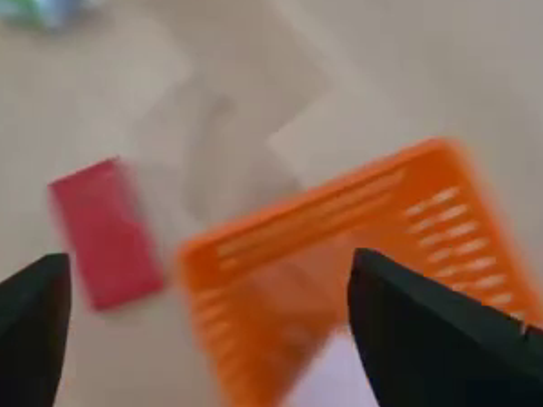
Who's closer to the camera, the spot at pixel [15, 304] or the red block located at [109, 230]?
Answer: the spot at pixel [15, 304]
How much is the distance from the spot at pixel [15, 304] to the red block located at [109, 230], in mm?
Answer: 176 millimetres
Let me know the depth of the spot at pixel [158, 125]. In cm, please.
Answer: 28 centimetres
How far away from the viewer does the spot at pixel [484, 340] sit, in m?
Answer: 0.08 metres
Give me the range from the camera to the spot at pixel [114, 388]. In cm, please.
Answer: 25 centimetres
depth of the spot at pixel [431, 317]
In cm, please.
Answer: 9 centimetres
